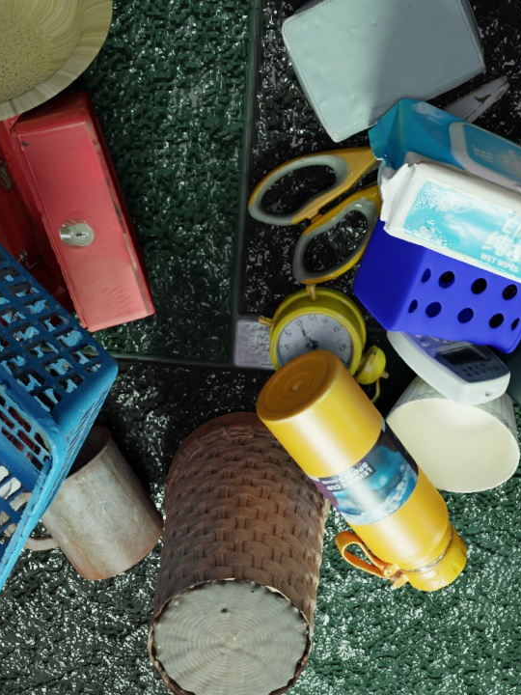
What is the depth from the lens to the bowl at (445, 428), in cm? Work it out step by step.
Edges: (388, 424), (516, 424)
Actual size across the line of sight ≈ 10.9 cm
Size in pixels = 516 − 388 = 128 px
Focal length ≈ 890 px
Distance from the camera = focal length × actual size / size in pixels = 890 × 10.9 / 128 = 75.8 cm
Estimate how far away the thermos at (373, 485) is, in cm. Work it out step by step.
Edges: (291, 359), (431, 590)
Actual size across the line of sight ≈ 22.1 cm
Size in pixels = √((431 − 291)² + (590 − 359)²) = 270 px
Distance from the camera = focal length × actual size / size in pixels = 890 × 22.1 / 270 = 72.8 cm
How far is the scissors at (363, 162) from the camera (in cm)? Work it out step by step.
Edges: (287, 225), (504, 76)
Actual size across the line of sight ≈ 20.5 cm
Size in pixels = √((504 − 287)² + (225 − 76)²) = 263 px
Distance from the camera = focal length × actual size / size in pixels = 890 × 20.5 / 263 = 69.4 cm
